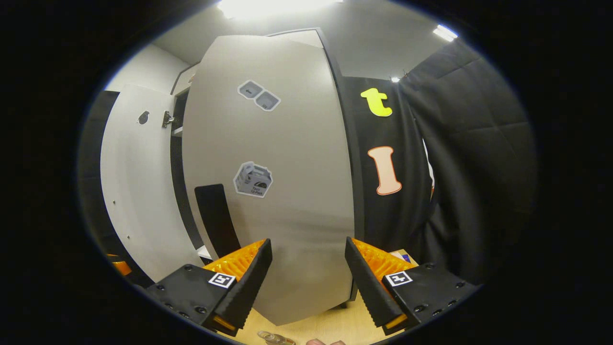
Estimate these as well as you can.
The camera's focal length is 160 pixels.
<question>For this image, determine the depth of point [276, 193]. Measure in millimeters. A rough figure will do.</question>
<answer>Looks like 249mm.</answer>
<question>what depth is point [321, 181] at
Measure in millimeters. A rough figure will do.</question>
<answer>Estimated at 257mm.</answer>
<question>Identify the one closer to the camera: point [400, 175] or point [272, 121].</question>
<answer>Point [272, 121] is closer to the camera.</answer>
